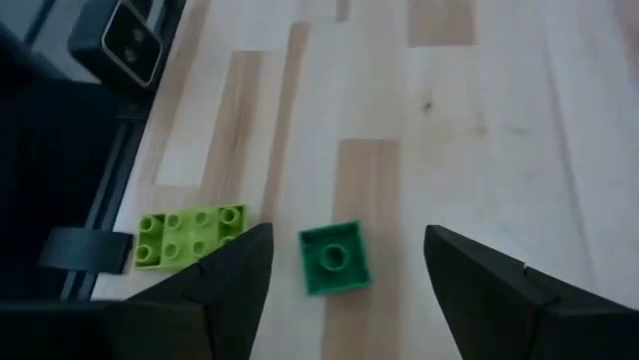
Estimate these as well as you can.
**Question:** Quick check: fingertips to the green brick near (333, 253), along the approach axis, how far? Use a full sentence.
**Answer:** The axial distance from the jaws to the green brick near (333, 253) is 46mm.

